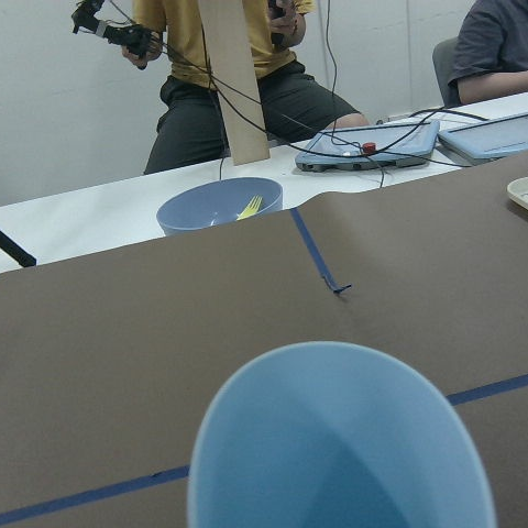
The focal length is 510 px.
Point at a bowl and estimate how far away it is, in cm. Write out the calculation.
Location: (217, 202)
Edges: (156, 217), (281, 188)
Span in pixels = sqrt((281 - 156)^2 + (217 - 188)^2) = 128 px
Real span ≈ 19.8 cm
Depth = focal length * real span / span in pixels = 510 * 19.8 / 128 = 78.9 cm
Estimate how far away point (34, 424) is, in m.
0.409
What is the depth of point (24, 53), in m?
2.155
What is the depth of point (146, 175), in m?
1.317
